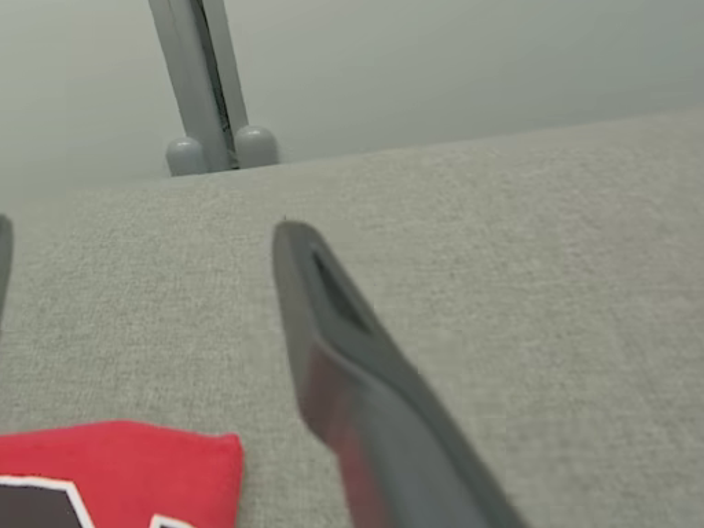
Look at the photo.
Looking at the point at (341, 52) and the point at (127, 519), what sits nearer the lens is the point at (127, 519).
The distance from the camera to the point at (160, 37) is 23 inches.
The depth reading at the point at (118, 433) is 8 inches.
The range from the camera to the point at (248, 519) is 8 inches.
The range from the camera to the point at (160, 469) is 7 inches.
